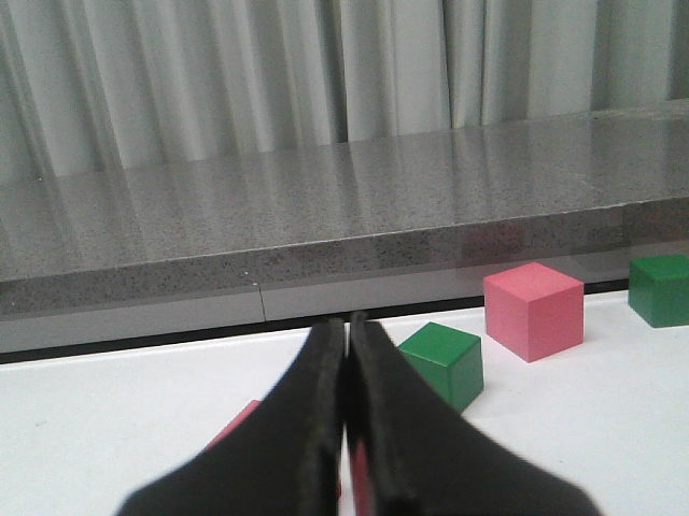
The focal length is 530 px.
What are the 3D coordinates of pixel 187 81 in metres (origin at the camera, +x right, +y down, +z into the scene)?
(-0.327, -0.318, 1.103)

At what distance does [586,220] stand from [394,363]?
48.9 cm

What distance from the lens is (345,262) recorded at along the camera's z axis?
541 mm

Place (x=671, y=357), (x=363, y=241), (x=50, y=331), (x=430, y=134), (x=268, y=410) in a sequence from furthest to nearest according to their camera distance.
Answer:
1. (x=430, y=134)
2. (x=50, y=331)
3. (x=363, y=241)
4. (x=671, y=357)
5. (x=268, y=410)

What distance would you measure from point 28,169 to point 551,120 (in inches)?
44.07

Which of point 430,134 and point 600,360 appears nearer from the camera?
point 600,360

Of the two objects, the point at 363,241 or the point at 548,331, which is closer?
the point at 548,331

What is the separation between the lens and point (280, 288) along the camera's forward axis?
1.822ft

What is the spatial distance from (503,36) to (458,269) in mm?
736

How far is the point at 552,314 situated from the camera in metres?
0.452

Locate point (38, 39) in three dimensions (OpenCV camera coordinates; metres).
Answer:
(-0.615, -0.391, 1.066)

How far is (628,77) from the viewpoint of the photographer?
46.14 inches

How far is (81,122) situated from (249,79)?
376 mm

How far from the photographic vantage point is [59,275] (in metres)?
0.540

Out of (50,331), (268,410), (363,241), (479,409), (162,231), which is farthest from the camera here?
(162,231)

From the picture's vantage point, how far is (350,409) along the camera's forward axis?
0.107m

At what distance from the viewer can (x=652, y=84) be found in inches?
45.10

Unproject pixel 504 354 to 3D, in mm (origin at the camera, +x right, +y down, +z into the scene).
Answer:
(142, 108, 474)

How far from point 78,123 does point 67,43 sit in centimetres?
16.1

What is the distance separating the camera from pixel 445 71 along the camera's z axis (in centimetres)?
111.3

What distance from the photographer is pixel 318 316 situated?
1.878 ft

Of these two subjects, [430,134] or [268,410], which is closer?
[268,410]

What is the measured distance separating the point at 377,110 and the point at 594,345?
801 mm
